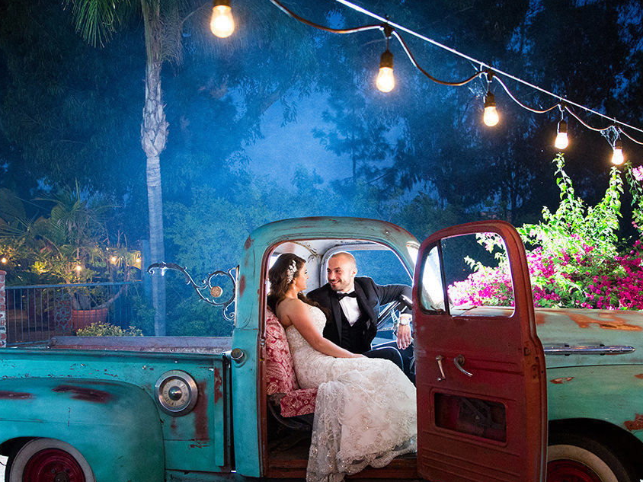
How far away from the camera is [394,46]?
18812 millimetres

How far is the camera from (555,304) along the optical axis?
706 cm

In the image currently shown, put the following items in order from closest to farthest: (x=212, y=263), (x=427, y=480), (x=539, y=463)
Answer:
(x=539, y=463) → (x=427, y=480) → (x=212, y=263)

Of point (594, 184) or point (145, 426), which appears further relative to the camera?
point (594, 184)

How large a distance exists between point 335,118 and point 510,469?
2074 centimetres

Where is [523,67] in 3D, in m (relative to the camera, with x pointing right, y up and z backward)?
(6.78, 5.79, -20.39)

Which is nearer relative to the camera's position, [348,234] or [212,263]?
[348,234]

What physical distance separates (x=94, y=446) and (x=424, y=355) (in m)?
2.20

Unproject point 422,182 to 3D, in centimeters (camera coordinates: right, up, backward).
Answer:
(364, 209, -2191)

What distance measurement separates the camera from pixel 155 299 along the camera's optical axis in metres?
13.1

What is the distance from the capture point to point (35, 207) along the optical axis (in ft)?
75.9

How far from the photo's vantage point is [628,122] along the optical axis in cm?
1886

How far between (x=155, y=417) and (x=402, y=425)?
5.46ft

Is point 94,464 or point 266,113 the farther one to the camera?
point 266,113

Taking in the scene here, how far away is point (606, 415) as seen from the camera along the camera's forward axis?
11.4 ft

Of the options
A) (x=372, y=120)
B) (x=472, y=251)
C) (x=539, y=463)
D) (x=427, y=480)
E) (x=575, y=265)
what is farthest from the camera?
(x=372, y=120)

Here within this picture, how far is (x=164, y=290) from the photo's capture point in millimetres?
13285

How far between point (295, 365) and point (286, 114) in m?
17.8

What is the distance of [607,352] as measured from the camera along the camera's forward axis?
11.7ft

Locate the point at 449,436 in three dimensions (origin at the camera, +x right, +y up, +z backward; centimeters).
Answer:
(75, -115, -351)

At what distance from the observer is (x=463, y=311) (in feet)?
12.0

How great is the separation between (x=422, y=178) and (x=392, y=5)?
643 cm

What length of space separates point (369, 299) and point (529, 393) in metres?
1.83
